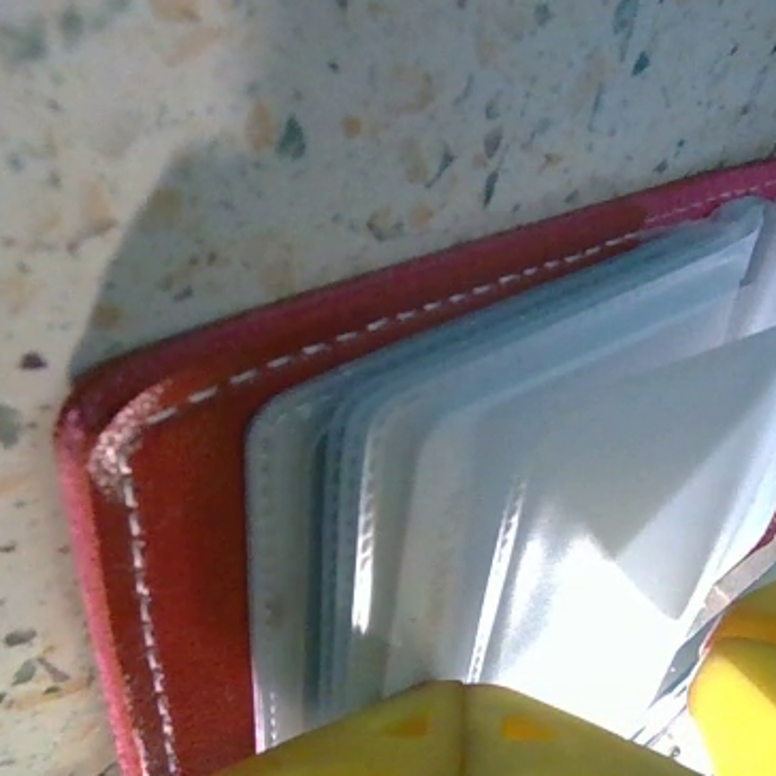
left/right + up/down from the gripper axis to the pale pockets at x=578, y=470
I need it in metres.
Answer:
It's 0.013 m to the right and 0.024 m up.
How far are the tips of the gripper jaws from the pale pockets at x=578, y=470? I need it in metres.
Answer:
I'd put it at 0.032 m.
